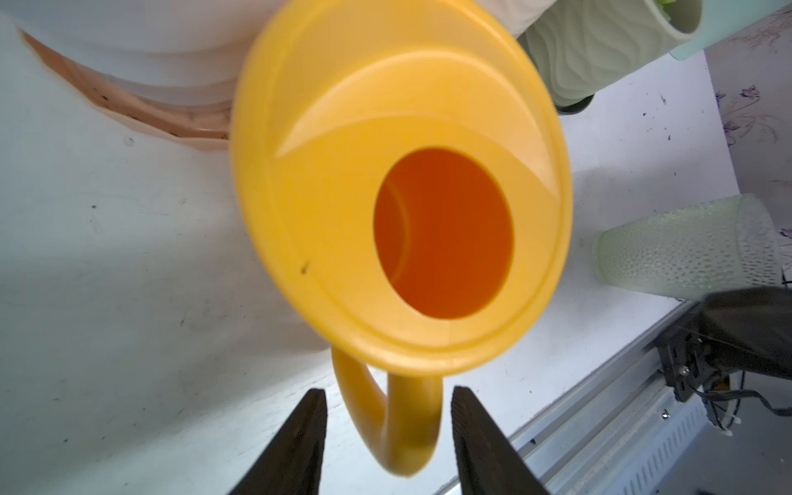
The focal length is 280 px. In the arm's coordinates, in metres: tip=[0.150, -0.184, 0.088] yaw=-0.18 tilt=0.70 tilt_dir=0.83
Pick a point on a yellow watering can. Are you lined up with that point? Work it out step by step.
Yellow watering can: at (342, 193)
Going straight down, the gripper lands at: (391, 401)
Offset right in the picture ≈ -0.027 m
Offset up in the picture ≈ 0.055 m
Picture right, in the arm's axes = (cos(yaw), sin(yaw)) = (cos(-0.18), sin(-0.18)) = (0.984, -0.179)
Picture up, in the arm's axes = (-sin(yaw), cos(yaw)) = (0.179, 0.984)
Move = offset right × picture right + offset up × picture up = -0.027 × (0.984, -0.179) + 0.055 × (0.179, 0.984) = (-0.017, 0.059) m
New position = tip + move = (0.150, -0.184) + (-0.017, 0.059) = (0.133, -0.125) m
Distance to move = √((-0.017)² + 0.059²) = 0.061 m
Lined up (within 0.02 m)? 0.061 ≥ 0.02, so no
